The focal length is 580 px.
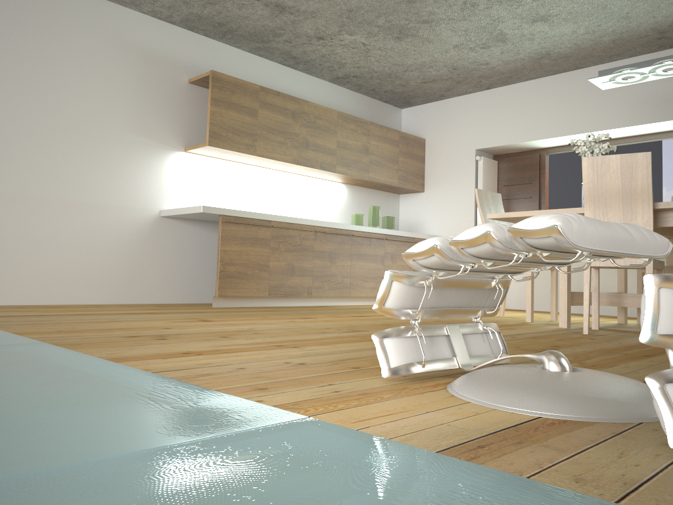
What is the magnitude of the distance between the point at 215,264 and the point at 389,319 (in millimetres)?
2084

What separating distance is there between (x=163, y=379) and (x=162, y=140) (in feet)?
12.7

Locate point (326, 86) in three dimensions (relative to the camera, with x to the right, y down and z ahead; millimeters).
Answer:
(-106, -1656, 6498)

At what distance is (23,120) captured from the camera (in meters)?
4.25

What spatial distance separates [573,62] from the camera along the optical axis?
569 centimetres

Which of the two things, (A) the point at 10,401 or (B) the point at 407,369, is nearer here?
(A) the point at 10,401

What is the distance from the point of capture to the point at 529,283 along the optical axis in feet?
13.8

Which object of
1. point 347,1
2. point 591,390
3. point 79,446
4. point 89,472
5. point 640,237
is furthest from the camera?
point 347,1

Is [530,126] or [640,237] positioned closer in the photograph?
[640,237]

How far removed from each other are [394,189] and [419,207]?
0.44 metres

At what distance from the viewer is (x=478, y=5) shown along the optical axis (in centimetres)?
459

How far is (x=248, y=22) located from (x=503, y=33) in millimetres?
2227

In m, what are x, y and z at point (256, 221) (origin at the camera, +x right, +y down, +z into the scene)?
(-0.68, -0.12, 4.94)

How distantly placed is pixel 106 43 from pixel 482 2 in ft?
9.87

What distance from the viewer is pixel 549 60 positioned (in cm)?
567

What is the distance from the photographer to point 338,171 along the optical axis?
6051 mm

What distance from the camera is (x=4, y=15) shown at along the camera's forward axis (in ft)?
13.7

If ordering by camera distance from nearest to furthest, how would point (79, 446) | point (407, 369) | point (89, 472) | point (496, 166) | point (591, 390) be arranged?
point (89, 472), point (79, 446), point (591, 390), point (407, 369), point (496, 166)

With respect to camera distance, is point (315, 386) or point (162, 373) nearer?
point (315, 386)

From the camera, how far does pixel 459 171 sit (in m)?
6.79

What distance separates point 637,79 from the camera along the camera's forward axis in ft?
13.5

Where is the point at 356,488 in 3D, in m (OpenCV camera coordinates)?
(0.03, 0.33, 0.76)

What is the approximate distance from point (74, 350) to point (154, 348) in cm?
26
